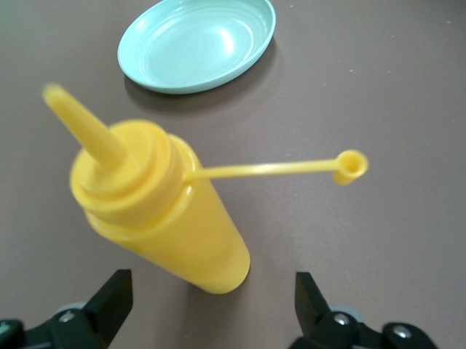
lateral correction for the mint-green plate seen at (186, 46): left
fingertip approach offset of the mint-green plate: 23 centimeters
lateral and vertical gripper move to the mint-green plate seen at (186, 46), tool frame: 5 centimeters left, 20 centimeters up
